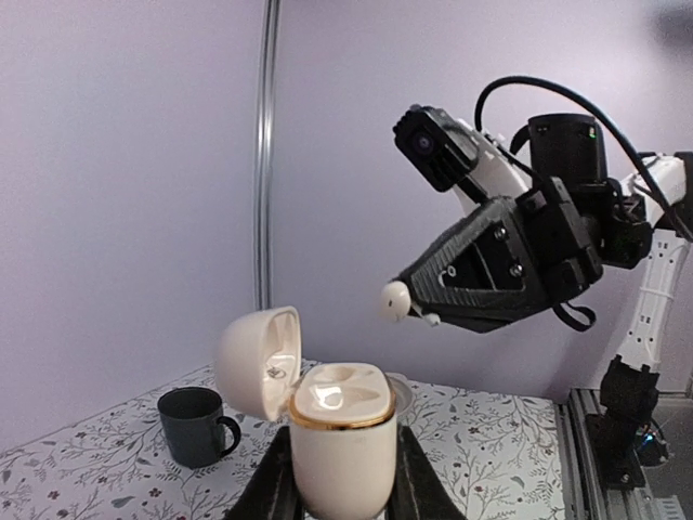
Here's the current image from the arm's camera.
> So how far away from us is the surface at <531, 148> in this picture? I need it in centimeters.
About 25 centimeters
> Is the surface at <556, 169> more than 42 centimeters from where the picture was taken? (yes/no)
No
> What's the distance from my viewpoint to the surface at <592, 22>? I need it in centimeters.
About 52 centimeters
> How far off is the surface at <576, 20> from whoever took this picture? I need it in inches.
About 21 inches
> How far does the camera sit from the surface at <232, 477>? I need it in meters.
About 0.41 meters
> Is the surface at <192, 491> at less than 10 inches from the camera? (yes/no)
No
